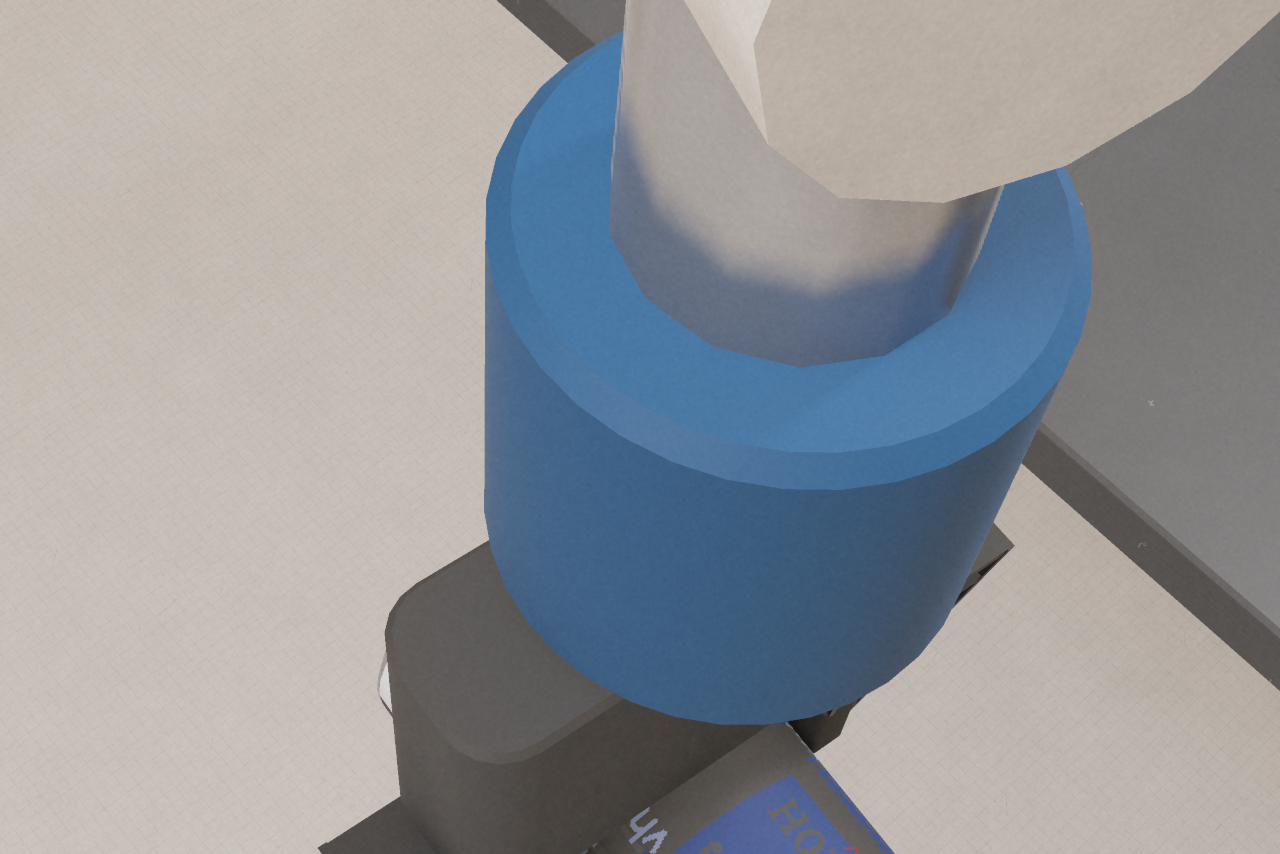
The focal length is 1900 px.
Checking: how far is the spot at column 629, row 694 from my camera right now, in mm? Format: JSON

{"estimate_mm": 264}

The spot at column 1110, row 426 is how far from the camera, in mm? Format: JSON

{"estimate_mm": 712}

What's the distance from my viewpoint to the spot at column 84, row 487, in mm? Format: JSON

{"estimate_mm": 1663}

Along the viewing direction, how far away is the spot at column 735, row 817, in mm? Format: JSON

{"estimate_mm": 364}

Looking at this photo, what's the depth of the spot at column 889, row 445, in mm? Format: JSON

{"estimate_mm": 210}

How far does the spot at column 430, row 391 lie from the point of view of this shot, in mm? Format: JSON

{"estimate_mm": 1734}

